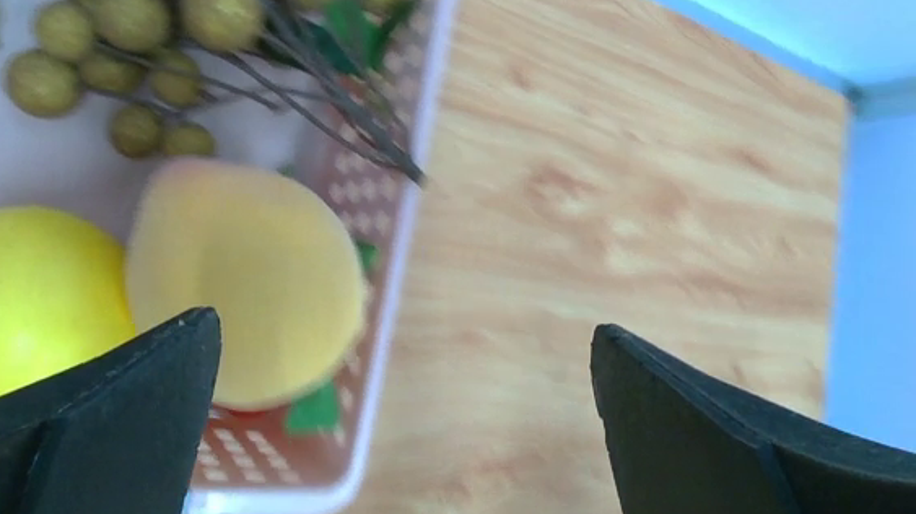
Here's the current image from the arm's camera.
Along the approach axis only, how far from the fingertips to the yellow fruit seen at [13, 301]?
1.1 in.
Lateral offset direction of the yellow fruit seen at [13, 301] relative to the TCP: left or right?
Left.
